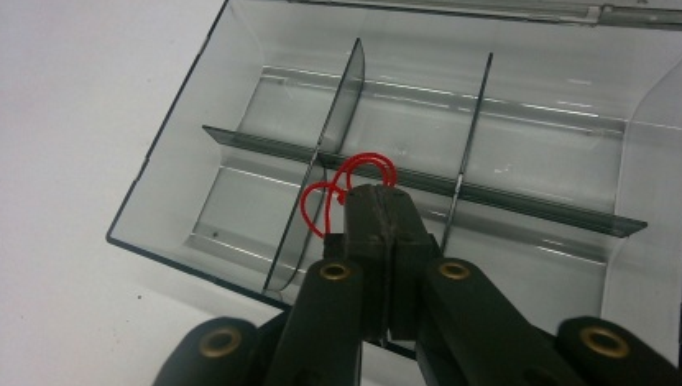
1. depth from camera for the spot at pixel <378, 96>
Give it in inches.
approximately 6.9in
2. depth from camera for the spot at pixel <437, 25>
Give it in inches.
approximately 7.1in
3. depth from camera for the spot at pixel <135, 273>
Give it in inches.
approximately 6.9in
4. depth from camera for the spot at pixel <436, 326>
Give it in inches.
approximately 2.7in
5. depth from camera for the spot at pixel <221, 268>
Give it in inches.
approximately 6.6in
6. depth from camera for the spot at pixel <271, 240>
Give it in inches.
approximately 6.5in
